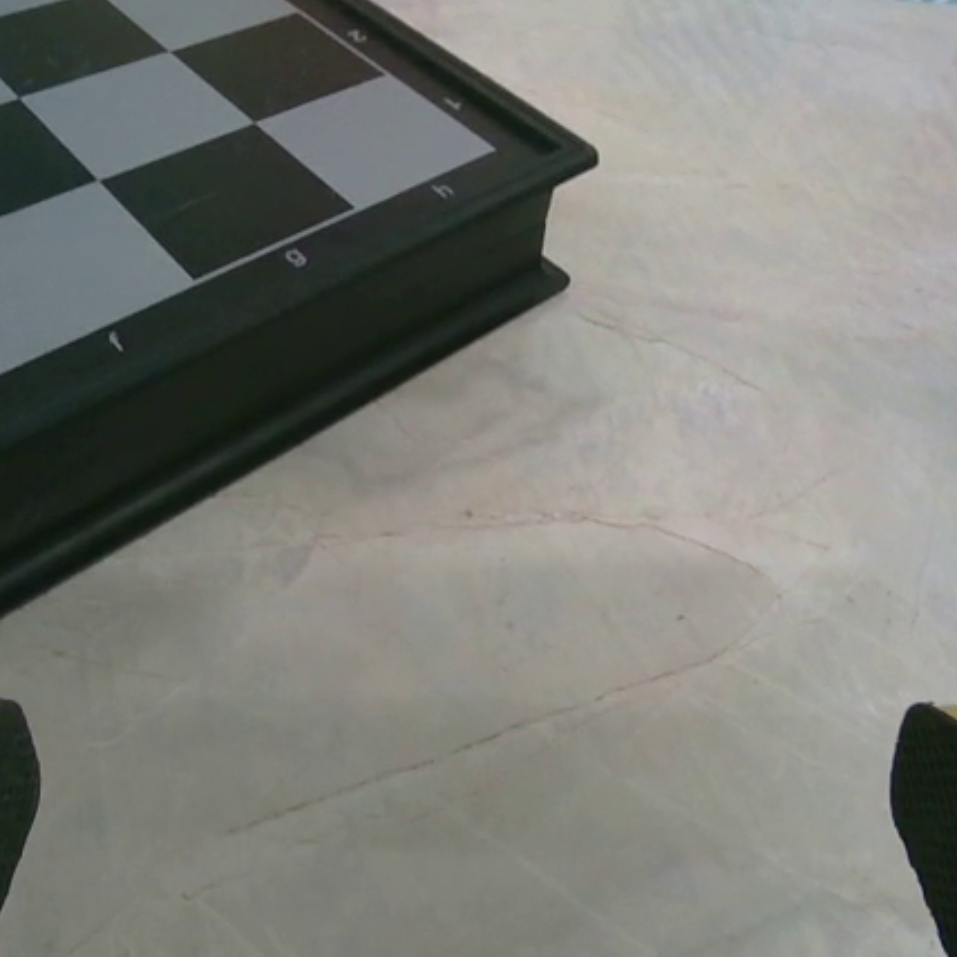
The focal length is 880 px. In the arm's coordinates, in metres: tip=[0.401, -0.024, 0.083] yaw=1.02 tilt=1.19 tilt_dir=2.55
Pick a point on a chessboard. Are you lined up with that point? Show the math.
Chessboard: pixel (23, 222)
Spot straight below the gripper: (422, 912)
Gap right in the image ≈ -0.087 m
Gap up in the image ≈ 0.115 m
Image right, in the arm's axes = (cos(yaw), sin(yaw)) = (cos(1.02), sin(1.02)) = (0.523, 0.852)
Image up, in the arm's axes = (-sin(yaw), cos(yaw)) = (-0.852, 0.523)
Move = gap right × image right + gap up × image up = -0.087 × (0.523, 0.852) + 0.115 × (-0.852, 0.523) = (-0.143, -0.014) m
Target = tip + move = (0.401, -0.024) + (-0.143, -0.014) = (0.258, -0.038) m
Length of the move = √((-0.143)² + (-0.014)²) = 0.144 m
Lined up (within 0.02 m)? 0.144 ≥ 0.02, so no
